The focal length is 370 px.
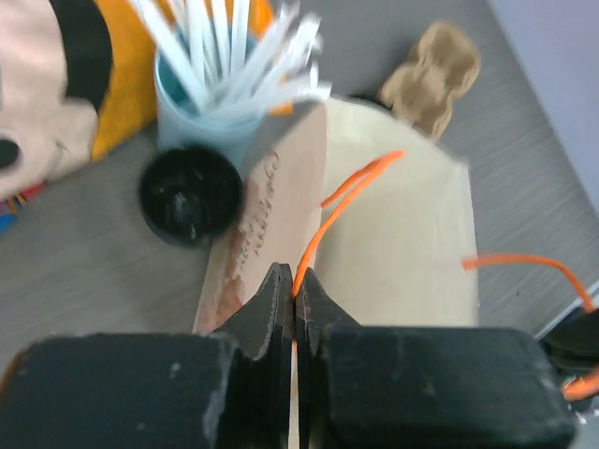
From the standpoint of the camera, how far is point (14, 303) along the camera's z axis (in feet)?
1.197

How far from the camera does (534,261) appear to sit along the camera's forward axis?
61.2 centimetres

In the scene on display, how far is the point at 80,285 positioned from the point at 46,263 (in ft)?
0.135

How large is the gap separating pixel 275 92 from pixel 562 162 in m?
0.636

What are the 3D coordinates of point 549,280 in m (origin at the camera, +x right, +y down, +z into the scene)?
(0.425, 0.091, 0.619)

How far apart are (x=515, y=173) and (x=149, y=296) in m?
0.615

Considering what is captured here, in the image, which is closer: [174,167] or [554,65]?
[174,167]

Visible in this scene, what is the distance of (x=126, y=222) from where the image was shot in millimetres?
414

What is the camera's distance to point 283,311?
0.095 meters

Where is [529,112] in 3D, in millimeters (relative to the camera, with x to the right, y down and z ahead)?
(428, -213, 680)

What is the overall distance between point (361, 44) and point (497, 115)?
280 millimetres

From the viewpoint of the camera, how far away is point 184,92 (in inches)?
14.50

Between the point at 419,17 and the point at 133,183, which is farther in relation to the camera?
the point at 419,17

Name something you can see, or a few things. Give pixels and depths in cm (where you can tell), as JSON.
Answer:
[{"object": "takeout coffee", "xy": [189, 195], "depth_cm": 38.6}, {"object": "paper bag", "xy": [402, 243]}]

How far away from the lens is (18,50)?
269mm

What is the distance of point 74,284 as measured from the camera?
0.385 m

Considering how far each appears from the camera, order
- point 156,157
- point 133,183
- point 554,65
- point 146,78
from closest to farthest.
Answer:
point 156,157 < point 146,78 < point 133,183 < point 554,65

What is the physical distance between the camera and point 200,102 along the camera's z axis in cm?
36.6
